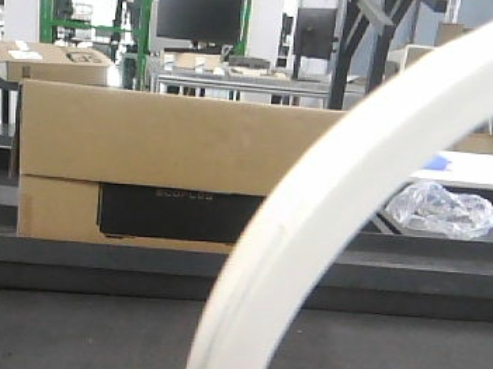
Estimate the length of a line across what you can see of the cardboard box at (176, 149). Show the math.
Physical size ≈ 21.1 cm
Edge pixels: (167, 247), (182, 97)
Size in the image = √((182 − 167)² + (247 − 97)²) = 151 px
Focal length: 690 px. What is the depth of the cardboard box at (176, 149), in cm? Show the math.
Distance from the camera = focal length × physical size / size in the image = 690 × 21.1 / 151 = 96.4 cm
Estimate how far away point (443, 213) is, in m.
1.753
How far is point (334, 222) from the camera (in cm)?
8.4
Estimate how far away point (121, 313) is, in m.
0.935
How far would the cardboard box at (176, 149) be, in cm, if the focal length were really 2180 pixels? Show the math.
Distance from the camera = focal length × physical size / size in the image = 2180 × 21.1 / 151 = 304.6 cm
